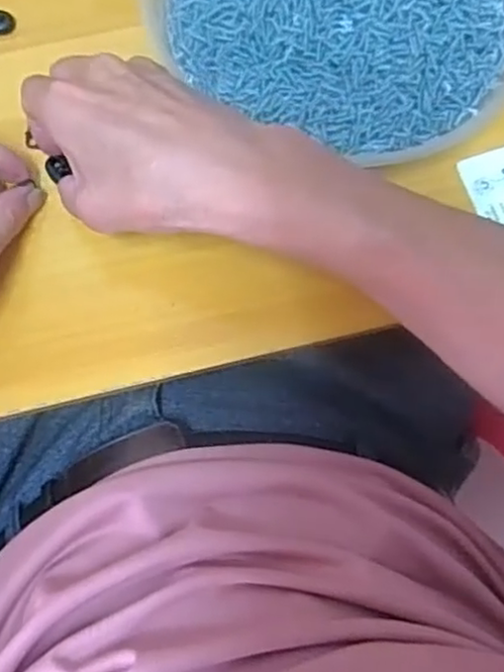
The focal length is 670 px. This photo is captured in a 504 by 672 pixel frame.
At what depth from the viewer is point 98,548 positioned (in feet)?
1.01

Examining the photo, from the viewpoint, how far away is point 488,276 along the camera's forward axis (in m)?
0.29

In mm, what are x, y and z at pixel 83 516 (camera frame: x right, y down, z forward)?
(-80, 85, 313)

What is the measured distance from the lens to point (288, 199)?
0.957 ft

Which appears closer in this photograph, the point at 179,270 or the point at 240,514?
the point at 240,514

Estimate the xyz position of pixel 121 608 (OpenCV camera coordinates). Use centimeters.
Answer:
(-5.8, 11.9, 29.1)

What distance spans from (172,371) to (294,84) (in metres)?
0.18

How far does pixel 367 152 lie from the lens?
1.262 ft

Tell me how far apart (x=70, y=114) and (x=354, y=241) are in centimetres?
14.1

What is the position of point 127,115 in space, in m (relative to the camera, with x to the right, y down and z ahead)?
(-0.056, -0.099, 0.299)

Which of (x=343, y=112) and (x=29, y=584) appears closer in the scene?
(x=29, y=584)

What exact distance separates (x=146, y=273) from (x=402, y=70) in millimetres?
183

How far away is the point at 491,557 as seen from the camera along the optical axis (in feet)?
1.20

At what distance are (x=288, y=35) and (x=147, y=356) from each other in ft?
0.66

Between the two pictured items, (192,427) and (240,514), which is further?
(192,427)

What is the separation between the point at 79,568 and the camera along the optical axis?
305 mm

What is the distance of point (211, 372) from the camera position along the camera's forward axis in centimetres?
38.4

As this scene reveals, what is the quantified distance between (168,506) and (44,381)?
10.5 centimetres

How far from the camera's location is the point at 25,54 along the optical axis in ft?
1.35

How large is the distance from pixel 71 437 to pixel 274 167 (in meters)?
0.19

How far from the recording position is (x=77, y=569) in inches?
12.00
